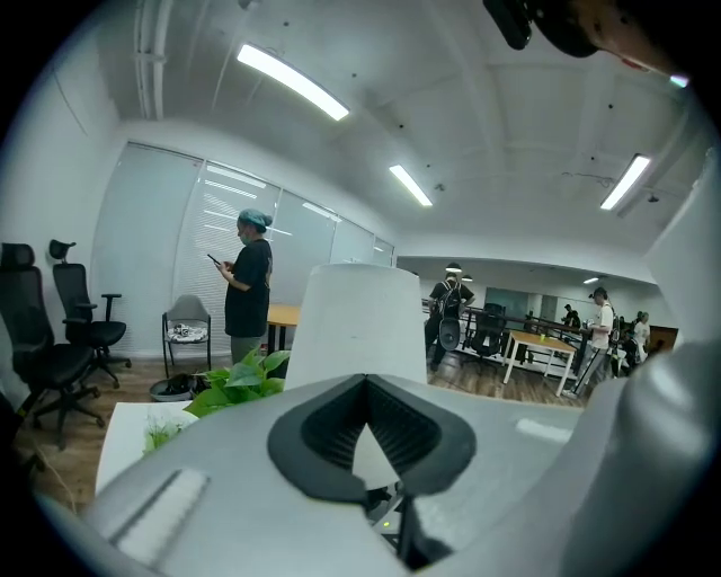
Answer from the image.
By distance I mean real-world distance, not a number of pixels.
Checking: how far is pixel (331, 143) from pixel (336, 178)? Approximately 2.0 feet
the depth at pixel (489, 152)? Approximately 6.3 feet
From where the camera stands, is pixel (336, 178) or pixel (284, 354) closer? Pixel (284, 354)
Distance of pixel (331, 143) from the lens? Approximately 7.5 feet
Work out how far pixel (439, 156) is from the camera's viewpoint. Approximately 7.7 feet
